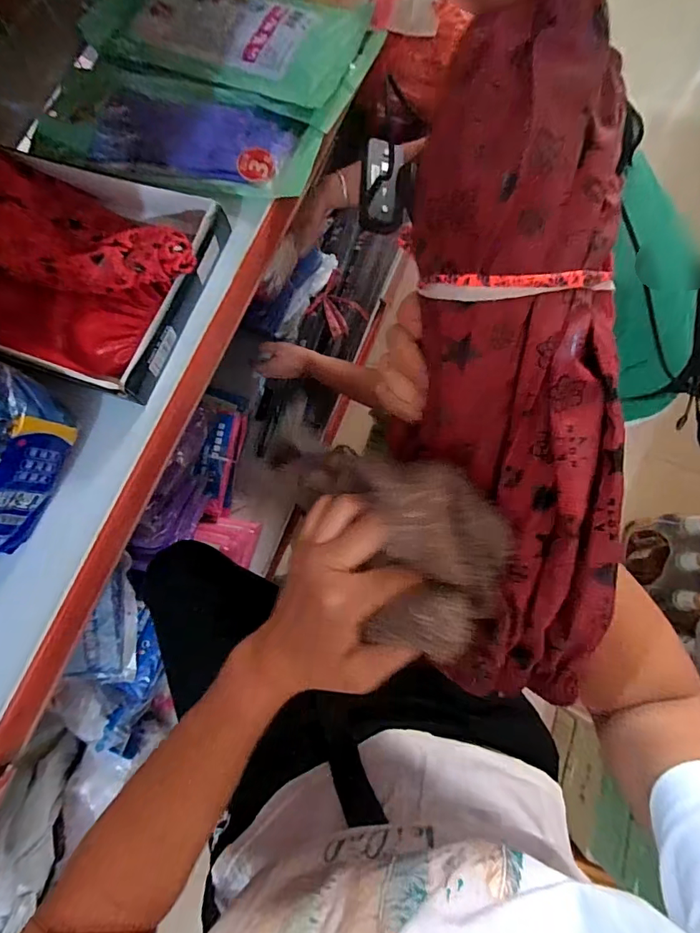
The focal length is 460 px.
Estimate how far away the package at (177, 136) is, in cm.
59.6
